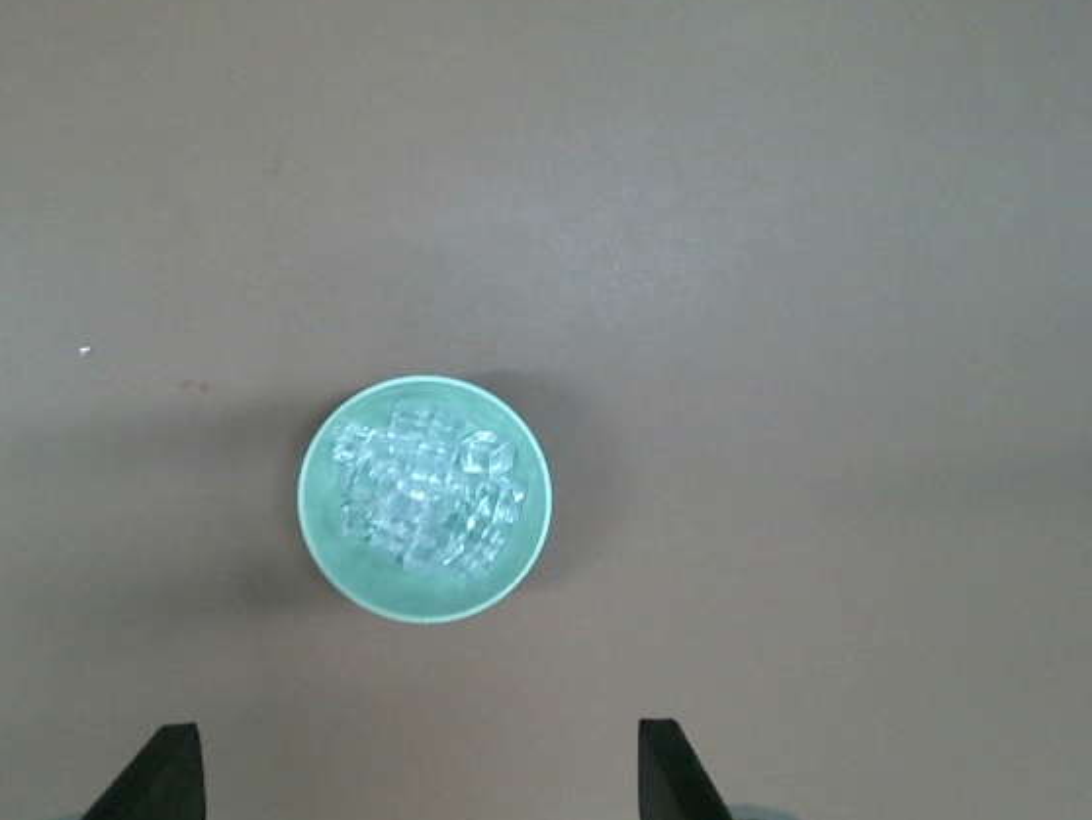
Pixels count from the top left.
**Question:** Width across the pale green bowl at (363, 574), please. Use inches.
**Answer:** 5.3

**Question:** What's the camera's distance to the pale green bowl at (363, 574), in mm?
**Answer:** 429

